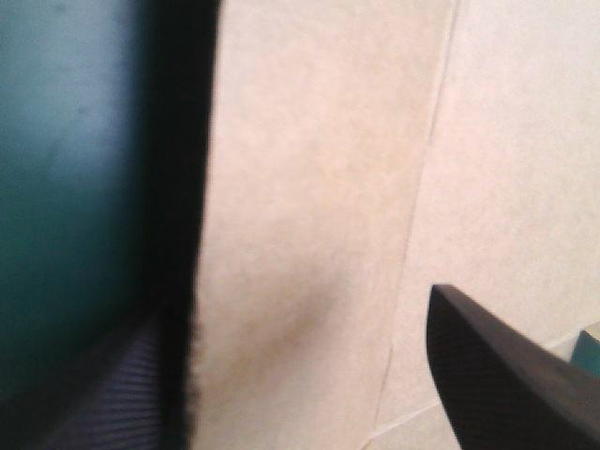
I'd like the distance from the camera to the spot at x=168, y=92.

0.105 m

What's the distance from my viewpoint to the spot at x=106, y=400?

0.080 m

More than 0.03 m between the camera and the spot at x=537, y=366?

yes

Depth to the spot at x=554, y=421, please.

0.065 m

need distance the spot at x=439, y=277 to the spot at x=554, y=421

0.127 m

